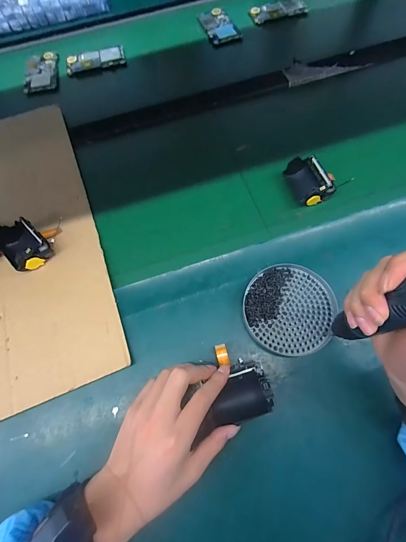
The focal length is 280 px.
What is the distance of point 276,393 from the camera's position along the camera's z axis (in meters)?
0.33

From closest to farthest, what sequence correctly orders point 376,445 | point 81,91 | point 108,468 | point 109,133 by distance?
point 108,468
point 376,445
point 109,133
point 81,91

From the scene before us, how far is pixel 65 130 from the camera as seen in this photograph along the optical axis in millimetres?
501

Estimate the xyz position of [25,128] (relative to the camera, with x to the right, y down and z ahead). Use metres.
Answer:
(-0.318, -0.254, 0.497)

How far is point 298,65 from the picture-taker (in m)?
0.51

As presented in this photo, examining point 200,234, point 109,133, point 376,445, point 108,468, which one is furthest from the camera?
point 109,133

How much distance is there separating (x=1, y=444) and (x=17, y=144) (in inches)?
18.13

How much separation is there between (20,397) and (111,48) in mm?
683

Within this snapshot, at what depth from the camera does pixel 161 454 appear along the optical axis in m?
0.25

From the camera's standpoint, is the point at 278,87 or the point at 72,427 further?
the point at 278,87

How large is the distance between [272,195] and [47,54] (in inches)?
22.86

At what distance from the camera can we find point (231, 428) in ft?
0.97

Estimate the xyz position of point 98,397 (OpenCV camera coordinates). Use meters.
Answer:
(-0.127, 0.155, 0.339)

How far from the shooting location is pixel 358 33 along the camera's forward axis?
810 mm

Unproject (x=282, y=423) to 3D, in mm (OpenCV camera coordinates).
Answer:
(92, 176, 321)

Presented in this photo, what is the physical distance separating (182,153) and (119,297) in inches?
11.05

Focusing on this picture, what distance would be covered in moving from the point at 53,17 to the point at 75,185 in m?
0.47

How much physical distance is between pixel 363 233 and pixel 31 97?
669 mm

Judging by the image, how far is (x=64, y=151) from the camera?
19.00 inches

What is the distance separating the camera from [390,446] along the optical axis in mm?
302

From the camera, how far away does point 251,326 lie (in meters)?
0.35

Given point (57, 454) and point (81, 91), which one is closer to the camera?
point (57, 454)

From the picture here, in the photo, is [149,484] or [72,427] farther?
[72,427]
